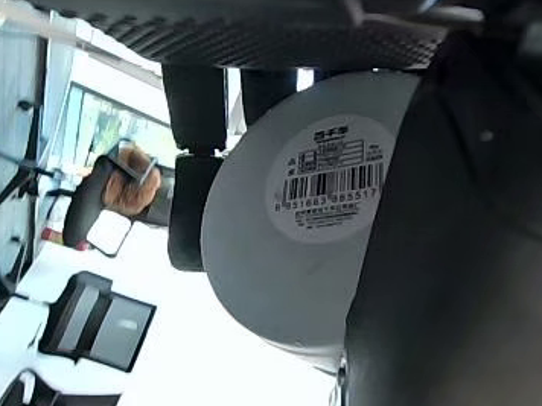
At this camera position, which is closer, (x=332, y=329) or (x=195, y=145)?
(x=332, y=329)

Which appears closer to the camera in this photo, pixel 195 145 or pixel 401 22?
pixel 401 22

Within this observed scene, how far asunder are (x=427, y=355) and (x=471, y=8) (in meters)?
0.040

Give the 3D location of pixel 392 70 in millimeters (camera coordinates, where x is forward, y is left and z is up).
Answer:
(100, -27, 30)

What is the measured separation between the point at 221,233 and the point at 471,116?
7.3 centimetres

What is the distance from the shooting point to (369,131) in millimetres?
97

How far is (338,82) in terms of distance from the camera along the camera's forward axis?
10.5 centimetres

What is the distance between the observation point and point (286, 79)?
0.130 m

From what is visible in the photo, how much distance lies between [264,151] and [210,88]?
0.034 meters

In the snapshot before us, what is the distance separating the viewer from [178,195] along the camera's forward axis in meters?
0.147

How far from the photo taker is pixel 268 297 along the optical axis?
9.7 centimetres

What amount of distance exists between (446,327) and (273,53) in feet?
0.211

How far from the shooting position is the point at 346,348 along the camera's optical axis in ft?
0.243

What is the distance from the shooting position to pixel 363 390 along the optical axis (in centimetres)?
6.6

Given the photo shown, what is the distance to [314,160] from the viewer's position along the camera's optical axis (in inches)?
4.02

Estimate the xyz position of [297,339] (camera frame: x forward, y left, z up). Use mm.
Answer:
(90, -5, -27)

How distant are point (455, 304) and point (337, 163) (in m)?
0.054

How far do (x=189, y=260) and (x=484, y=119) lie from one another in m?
0.108

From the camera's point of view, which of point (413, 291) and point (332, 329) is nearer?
point (413, 291)

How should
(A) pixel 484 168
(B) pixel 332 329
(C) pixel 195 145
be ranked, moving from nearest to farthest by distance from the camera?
1. (A) pixel 484 168
2. (B) pixel 332 329
3. (C) pixel 195 145

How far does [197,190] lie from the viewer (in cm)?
14.5

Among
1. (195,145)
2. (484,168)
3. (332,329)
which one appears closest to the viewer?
(484,168)

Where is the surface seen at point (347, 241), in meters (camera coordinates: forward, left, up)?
(0.091, -0.016, -0.008)
